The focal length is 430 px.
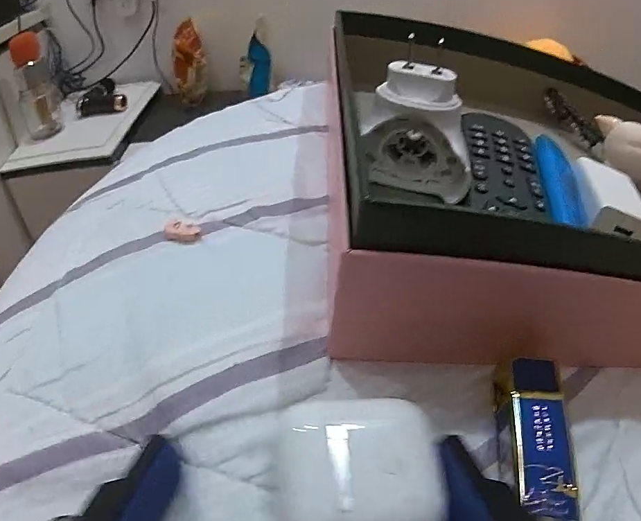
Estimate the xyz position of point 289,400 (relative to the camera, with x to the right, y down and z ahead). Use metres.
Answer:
(-0.009, 0.040, 0.118)

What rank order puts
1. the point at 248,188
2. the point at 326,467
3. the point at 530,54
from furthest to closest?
the point at 530,54 → the point at 248,188 → the point at 326,467

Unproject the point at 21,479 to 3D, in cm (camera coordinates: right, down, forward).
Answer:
(-8.6, 5.9, 8.8)

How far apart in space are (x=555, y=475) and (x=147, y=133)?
960mm

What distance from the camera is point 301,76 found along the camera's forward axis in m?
1.052

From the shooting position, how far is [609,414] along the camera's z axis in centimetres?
12.1

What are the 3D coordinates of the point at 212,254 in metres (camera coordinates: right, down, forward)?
(-0.040, -0.003, 0.157)

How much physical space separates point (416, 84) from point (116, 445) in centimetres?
17.0

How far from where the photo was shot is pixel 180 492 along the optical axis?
9.4 centimetres

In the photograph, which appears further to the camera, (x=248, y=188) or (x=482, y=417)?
(x=248, y=188)

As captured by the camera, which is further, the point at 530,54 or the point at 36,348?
the point at 530,54

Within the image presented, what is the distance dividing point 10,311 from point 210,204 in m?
0.095

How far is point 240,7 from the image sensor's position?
912 mm

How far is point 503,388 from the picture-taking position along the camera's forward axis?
0.390 ft

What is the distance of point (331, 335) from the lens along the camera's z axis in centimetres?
12.4

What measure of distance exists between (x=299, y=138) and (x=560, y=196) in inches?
5.43

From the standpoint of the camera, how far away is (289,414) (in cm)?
10.5

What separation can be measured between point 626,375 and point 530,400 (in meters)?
0.065

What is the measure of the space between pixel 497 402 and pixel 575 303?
39 millimetres

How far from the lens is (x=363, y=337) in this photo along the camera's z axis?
12.3cm

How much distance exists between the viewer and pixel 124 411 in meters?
0.109

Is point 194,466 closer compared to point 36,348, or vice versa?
point 194,466

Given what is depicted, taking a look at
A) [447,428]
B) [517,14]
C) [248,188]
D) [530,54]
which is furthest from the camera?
[517,14]
